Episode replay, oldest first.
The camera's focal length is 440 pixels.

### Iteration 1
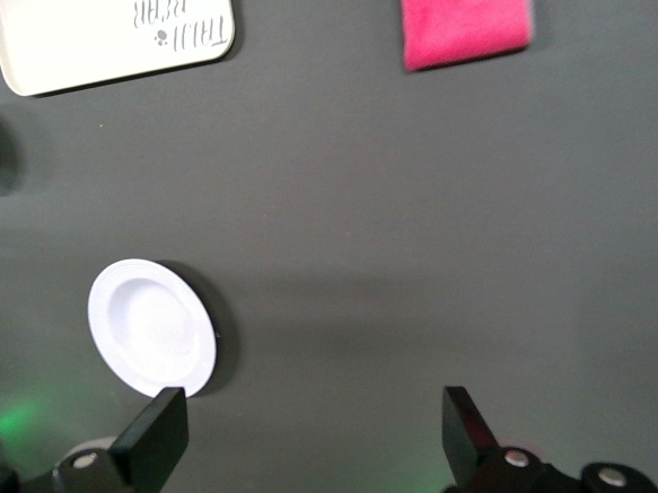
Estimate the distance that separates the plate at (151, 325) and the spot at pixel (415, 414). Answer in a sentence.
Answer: I'd say 40.5 cm.

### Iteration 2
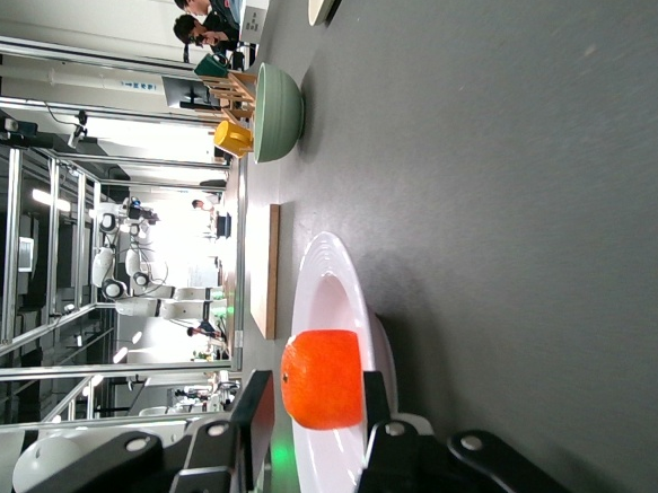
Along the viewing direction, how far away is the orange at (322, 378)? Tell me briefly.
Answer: Estimated at 26.8 cm.
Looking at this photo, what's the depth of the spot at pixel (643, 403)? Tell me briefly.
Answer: 11.4 cm, roughly.
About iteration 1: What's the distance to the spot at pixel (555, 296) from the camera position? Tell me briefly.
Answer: 47.1 cm, roughly.
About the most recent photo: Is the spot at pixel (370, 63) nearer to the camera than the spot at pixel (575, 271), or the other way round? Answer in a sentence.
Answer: The spot at pixel (575, 271) sits closer.
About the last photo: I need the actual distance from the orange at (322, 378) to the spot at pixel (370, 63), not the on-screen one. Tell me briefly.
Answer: Best guess: 23.5 cm.
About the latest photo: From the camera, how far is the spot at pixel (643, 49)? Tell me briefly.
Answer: Close to 11.8 cm.
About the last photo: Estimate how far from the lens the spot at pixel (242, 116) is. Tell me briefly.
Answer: About 112.8 cm.
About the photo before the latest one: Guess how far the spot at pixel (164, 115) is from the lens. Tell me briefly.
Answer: Roughly 57.4 cm.
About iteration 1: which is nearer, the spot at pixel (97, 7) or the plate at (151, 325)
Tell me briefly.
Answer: Looks like the spot at pixel (97, 7).
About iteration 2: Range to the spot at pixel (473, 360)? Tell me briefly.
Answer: Looks like 18.9 cm.
